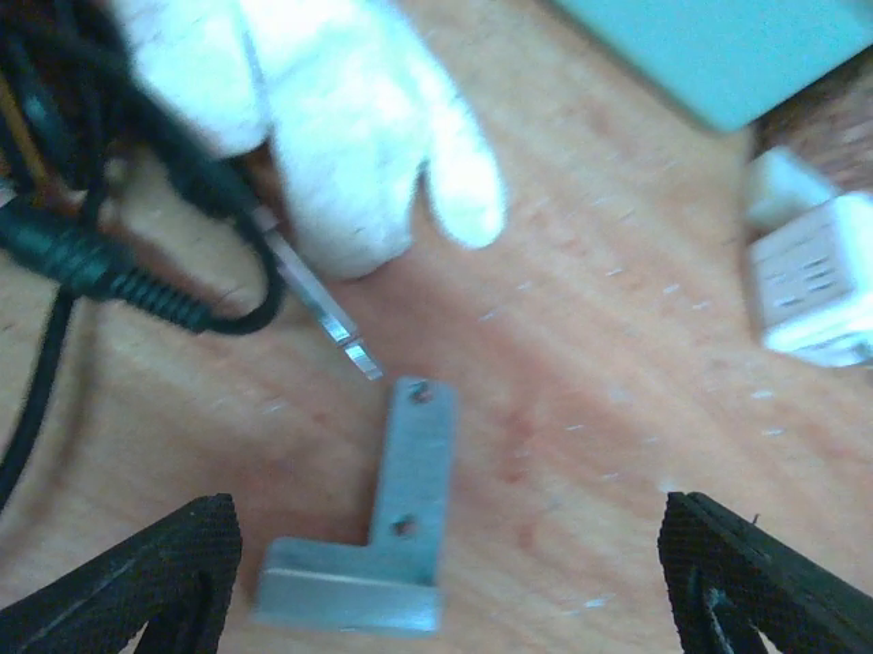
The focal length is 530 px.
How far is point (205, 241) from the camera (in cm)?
16.7
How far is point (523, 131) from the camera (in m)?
0.248
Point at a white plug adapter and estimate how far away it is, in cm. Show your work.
Position in the image: (810, 269)
Edges: (810, 210), (810, 361)
Span in pixels = 361 - 210 = 151 px
Physical span ≈ 7.3 cm
Depth = focal length × physical span / span in pixels = 530 × 7.3 / 151 = 25.6 cm
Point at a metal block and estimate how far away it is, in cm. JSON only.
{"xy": [377, 586], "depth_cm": 13.1}
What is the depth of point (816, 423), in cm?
25.2
